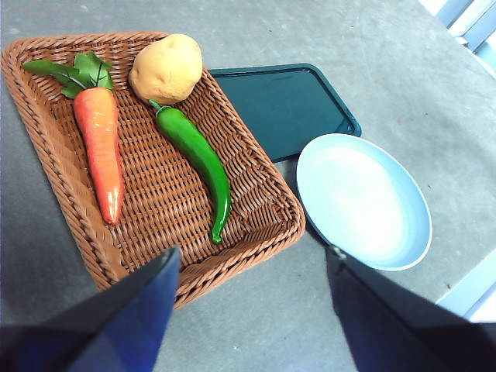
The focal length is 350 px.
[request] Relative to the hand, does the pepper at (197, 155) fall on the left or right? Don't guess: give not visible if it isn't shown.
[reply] left
